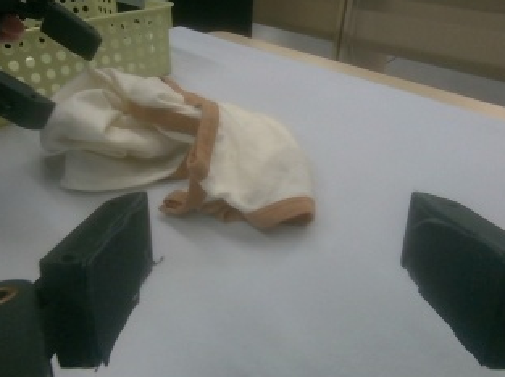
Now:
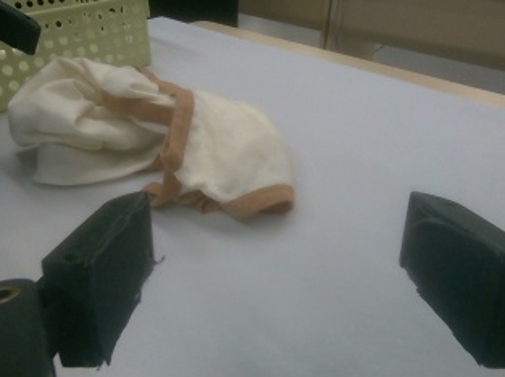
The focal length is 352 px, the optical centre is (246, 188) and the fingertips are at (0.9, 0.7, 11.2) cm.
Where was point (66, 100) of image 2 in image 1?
[96, 109]
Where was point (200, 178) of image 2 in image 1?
[224, 187]
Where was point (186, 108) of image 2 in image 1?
[212, 119]
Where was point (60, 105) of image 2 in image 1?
[90, 114]
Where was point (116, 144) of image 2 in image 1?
[142, 152]
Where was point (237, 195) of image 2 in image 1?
[260, 206]
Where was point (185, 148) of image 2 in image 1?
[211, 158]
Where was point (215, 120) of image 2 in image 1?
[239, 131]
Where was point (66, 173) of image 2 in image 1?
[93, 179]
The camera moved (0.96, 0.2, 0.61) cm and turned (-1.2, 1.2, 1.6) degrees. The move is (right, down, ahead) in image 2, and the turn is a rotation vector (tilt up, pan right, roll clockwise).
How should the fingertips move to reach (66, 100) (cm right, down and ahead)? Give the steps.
In image 1: (96, 109)
Lens distortion: small
With the camera's turn undone = (96, 109) rotated by (1.2, -1.2, -1.6) degrees = (84, 105)
Parallax in x = 84 - 66 = 18 px
Pixels from centre = 84 - 246 = -162 px
Depth = (focal length * move right - pixels from centre * move ahead) / parallax = (352 * 0.96 - (-162) * 0.61) / 18 = (337.92 - (-98.82)) / 18 = 436.74 / 18 = 24.3 cm
Right of the camera = (x - centre x) * depth / focal length = (66 - 246) * 24.3 / 352 = -12.4 cm
Down from the camera = (y - centre y) * depth / focal length = (100 - 188) * 24.3 / 352 = -6.1 cm
Offset = (right, down, depth) - fingertips = (-12.4, -6.1, 24.3) - (0.9, 0.7, 11.2) = (-13.3, -6.8, 13.1) cm
Would the fingertips close on that exact spot? no
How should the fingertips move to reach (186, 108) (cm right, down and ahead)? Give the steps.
In image 1: (212, 119)
Lens distortion: small, but the shift is too small to rely on once the turn is undone
Estimated depth: about 22.3 cm
Right of the camera = (x - centre x) * depth / focal length = (186 - 246) * 22.3 / 352 = -3.8 cm
Down from the camera = (y - centre y) * depth / focal length = (108 - 188) * 22.3 / 352 = -5.1 cm
Offset = (right, down, depth) - fingertips = (-3.8, -5.1, 22.3) - (0.9, 0.7, 11.2) = (-4.7, -5.8, 11.1) cm
Would the fingertips close on that exact spot? no
